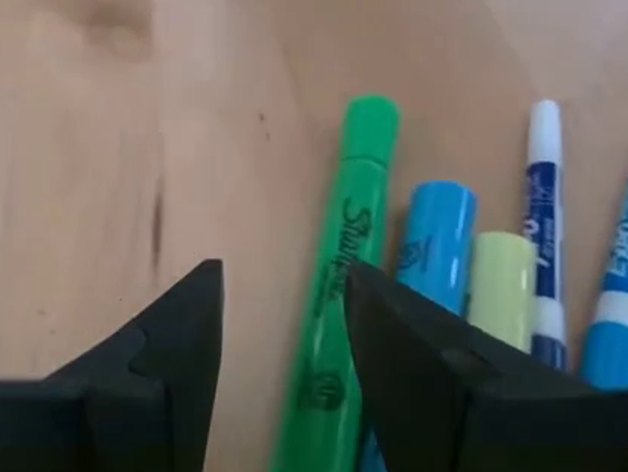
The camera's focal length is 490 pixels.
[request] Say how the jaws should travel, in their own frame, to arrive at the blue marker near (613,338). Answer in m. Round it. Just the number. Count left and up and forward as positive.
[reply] (-0.09, -0.02, 0.01)
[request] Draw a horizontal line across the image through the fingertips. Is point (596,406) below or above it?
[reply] below
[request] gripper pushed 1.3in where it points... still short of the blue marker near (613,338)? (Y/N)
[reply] N
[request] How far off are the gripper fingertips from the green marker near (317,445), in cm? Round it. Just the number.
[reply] 3
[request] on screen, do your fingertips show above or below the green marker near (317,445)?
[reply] above
